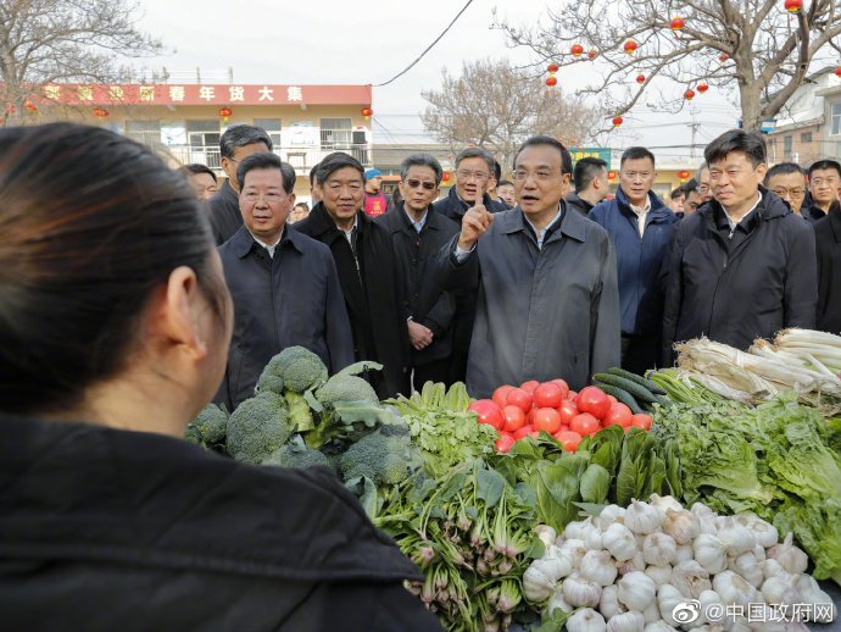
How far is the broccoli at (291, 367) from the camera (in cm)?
222.9
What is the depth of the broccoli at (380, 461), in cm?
210.4
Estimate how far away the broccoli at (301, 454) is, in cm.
202.9
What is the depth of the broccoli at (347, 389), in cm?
218.9
